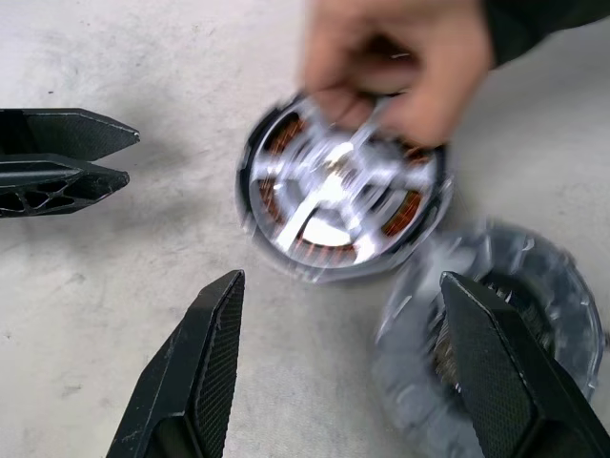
What is the depth value of point [273, 17], in millimeters? No need to be exact. Answer in JSON.
Answer:
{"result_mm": 283}
distance from point [318, 382] to the motor housing at [338, 197], in millimeters? No need to be exact. Answer in JSON.
Answer:
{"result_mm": 75}
I'm trying to figure out if the motor housing at [338, 197] or point [559, 320] is closer to the camera. Which? Answer in JSON.
Answer:
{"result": "point [559, 320]"}
